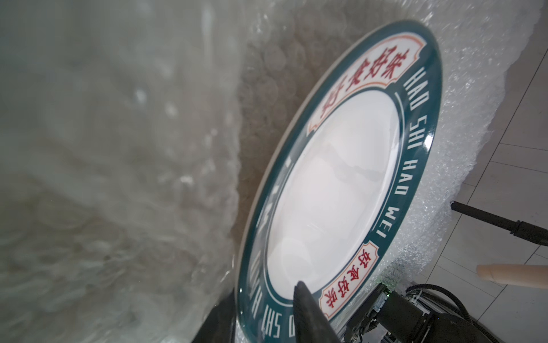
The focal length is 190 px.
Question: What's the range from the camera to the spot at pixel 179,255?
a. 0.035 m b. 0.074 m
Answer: b.

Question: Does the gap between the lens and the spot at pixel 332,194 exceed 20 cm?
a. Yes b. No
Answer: b.

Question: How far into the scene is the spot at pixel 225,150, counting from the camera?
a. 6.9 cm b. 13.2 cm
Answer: a.

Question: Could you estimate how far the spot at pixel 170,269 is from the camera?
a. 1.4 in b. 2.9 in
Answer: b.

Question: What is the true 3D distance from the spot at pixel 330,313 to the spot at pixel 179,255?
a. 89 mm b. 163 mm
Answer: b.

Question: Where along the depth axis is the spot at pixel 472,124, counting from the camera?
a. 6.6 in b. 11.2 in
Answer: b.

